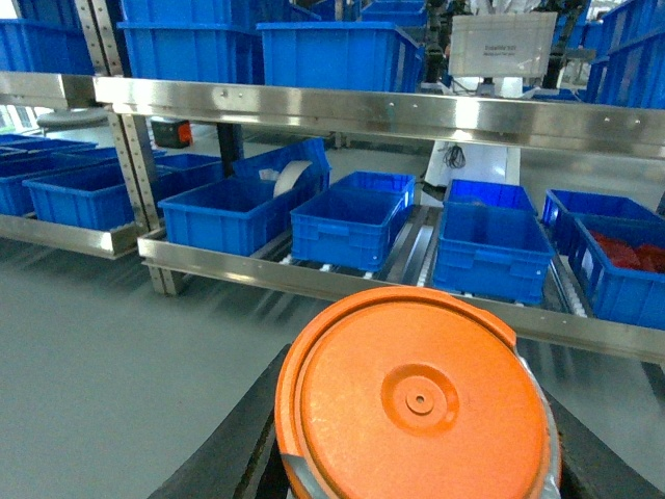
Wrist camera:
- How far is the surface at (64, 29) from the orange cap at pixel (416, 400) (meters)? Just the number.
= 1.80
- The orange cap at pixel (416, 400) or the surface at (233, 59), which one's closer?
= orange cap at pixel (416, 400)
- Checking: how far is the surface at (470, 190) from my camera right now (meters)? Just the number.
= 2.03
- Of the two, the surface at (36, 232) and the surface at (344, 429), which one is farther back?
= surface at (36, 232)
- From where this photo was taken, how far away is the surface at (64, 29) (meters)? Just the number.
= 1.39
